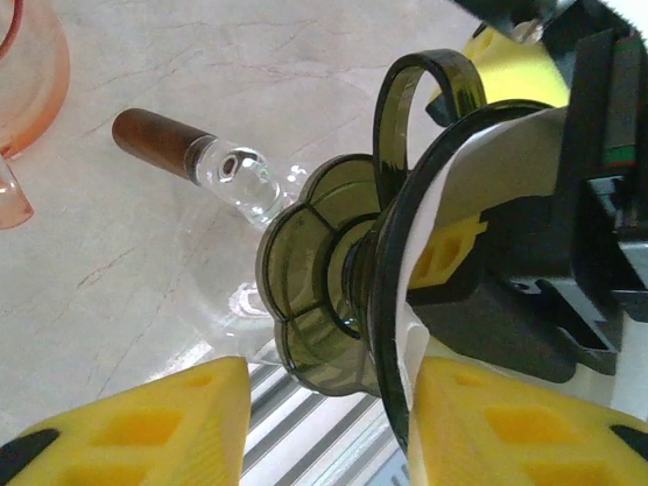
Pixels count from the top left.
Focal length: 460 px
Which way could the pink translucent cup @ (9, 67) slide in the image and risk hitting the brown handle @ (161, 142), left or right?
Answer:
right
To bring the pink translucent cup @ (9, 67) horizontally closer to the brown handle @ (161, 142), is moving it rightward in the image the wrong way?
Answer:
no
